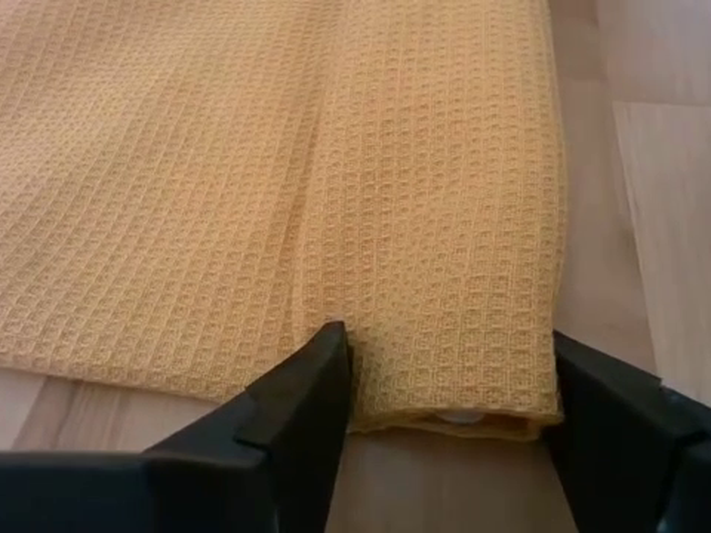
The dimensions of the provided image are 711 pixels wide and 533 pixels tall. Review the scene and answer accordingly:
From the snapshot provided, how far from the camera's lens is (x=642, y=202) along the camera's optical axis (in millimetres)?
113

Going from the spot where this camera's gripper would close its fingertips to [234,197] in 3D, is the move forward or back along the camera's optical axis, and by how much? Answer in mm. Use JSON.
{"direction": "forward", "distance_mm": 25}

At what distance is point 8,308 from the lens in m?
0.12

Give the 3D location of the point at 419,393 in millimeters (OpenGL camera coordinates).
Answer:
(13, -24, -92)

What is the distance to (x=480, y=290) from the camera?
0.10m

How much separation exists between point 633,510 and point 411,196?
7.5 centimetres

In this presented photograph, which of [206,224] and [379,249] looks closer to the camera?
[379,249]

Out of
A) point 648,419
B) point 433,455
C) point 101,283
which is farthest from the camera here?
point 101,283

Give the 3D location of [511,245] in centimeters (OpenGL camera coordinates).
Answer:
(3.2, 0.4, -9.7)

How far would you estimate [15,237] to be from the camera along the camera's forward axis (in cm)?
12.8

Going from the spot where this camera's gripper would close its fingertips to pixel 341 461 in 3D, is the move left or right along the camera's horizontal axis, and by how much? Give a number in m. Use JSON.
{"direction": "left", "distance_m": 0.021}

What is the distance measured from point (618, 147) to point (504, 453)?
3.33 inches

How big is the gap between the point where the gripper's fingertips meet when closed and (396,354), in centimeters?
1.5

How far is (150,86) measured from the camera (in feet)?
0.51

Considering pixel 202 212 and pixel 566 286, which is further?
pixel 202 212

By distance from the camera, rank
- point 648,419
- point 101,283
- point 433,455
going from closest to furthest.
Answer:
point 648,419 < point 433,455 < point 101,283

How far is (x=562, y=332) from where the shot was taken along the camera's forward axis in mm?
101

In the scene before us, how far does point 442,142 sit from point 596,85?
57 millimetres

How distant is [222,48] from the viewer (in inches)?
6.41

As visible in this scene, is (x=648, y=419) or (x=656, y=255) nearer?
(x=648, y=419)

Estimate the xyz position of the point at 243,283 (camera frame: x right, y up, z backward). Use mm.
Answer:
(-27, -4, -121)

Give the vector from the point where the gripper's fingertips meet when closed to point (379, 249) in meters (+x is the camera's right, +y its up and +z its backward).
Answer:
(-0.012, 0.024, -0.001)

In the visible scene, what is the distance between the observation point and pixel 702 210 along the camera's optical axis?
109 millimetres

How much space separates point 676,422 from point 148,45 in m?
0.18

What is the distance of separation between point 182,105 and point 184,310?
0.07 metres

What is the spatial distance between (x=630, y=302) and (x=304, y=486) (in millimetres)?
78

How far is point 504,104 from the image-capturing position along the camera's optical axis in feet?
0.37
